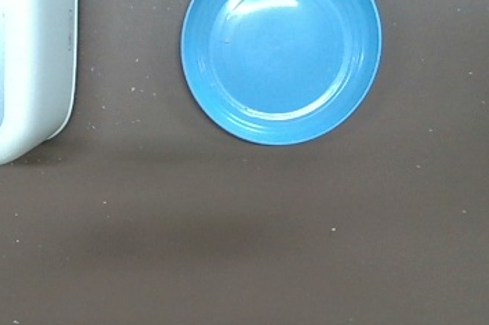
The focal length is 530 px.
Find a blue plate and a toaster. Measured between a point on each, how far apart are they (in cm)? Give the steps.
Blue plate: pixel (283, 41), depth ≈ 53.6 cm
Toaster: pixel (15, 7), depth ≈ 37.9 cm
Offset in the image plane ≈ 22.3 cm
Depth offset = 53.6 − 37.9 = 15.7 cm
Distance = √(offset in the image plane² + depth offset²) = √(22.3² + 15.7²) = 27.3 cm
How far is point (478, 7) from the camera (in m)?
0.538
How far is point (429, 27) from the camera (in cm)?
54.2
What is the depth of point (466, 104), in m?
0.561
